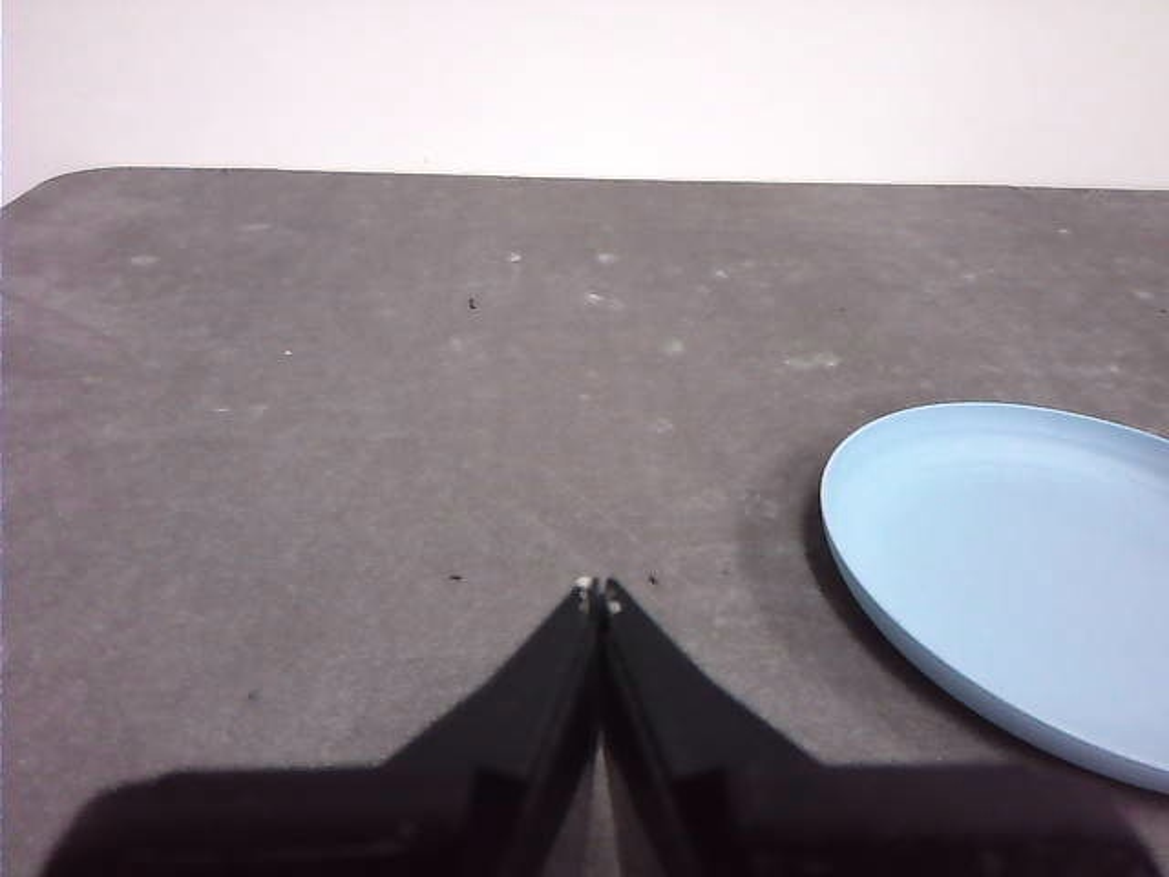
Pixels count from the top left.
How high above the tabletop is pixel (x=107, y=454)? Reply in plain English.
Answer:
Its height is 0 millimetres.
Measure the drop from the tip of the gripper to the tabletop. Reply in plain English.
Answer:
I'd estimate 114 millimetres.
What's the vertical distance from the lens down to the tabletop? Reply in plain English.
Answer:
The camera is at 209 millimetres.
